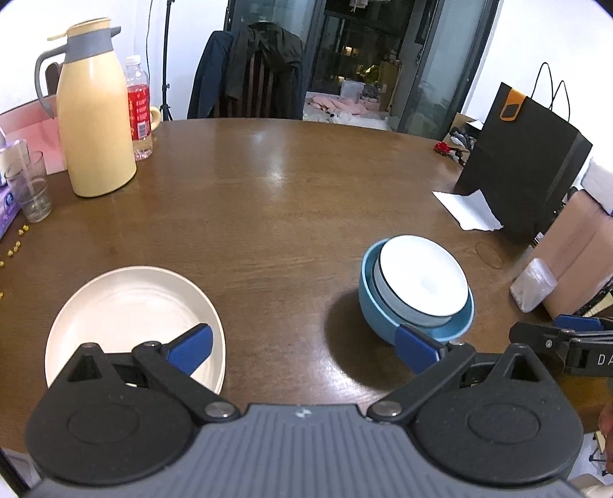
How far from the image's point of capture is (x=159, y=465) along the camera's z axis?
38 mm

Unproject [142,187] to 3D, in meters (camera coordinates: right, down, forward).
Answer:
(-0.295, -0.125, 0.454)

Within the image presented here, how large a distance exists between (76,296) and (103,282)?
3.8 centimetres

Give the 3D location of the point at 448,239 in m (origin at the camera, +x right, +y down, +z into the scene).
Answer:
(0.282, -0.033, 0.512)

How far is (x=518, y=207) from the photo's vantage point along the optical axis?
1.751 ft

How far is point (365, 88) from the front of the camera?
3.55 m

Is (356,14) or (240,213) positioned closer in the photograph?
(240,213)

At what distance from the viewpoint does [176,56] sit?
1.31m

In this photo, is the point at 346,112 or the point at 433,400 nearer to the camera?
the point at 433,400

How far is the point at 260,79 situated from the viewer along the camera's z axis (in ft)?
3.98

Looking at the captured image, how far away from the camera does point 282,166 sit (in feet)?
1.89

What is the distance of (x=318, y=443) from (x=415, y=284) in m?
0.27

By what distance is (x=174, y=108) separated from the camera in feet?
5.10

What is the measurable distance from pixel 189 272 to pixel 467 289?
34.2 cm

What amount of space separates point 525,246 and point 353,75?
3.83m

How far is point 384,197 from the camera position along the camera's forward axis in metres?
0.57

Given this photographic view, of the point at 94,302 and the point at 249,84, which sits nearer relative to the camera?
the point at 94,302

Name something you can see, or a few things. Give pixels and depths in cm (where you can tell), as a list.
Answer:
- black bag (524, 164): 49.7 cm
- chair (252, 76): 118.4 cm
- glass (28, 188)
- yellow jug (94, 119): 32.7 cm
- round wooden table (267, 183): 52.3 cm
- water bottle (138, 107)
